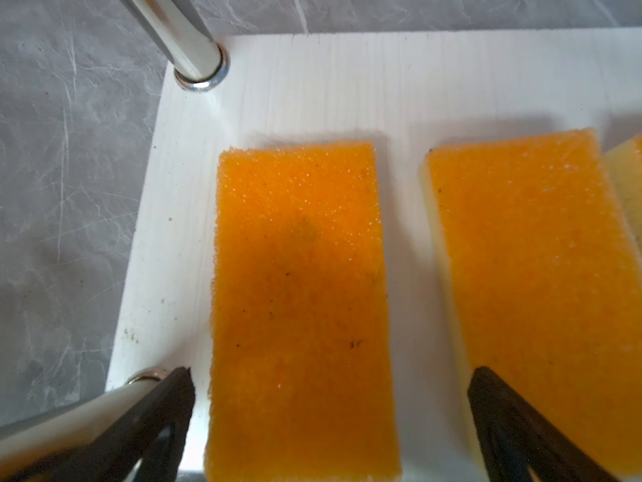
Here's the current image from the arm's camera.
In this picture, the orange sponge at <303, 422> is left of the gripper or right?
left
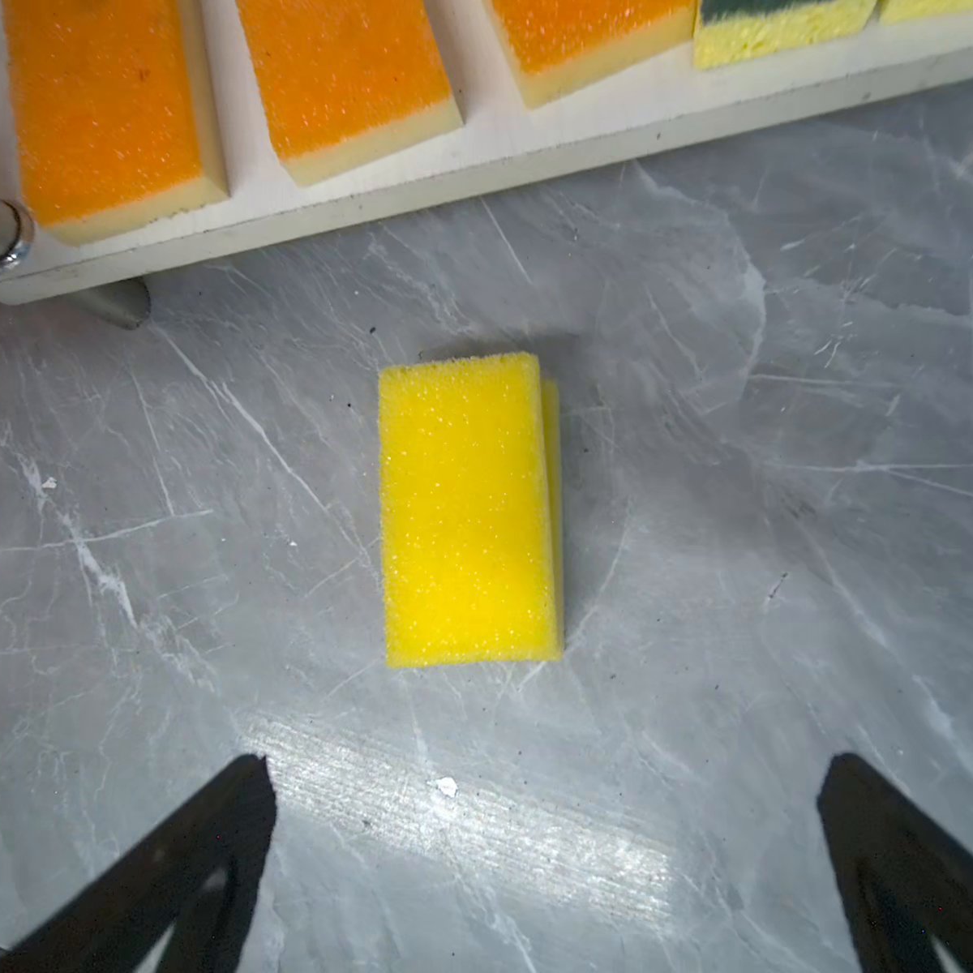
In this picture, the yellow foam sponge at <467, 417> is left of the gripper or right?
left
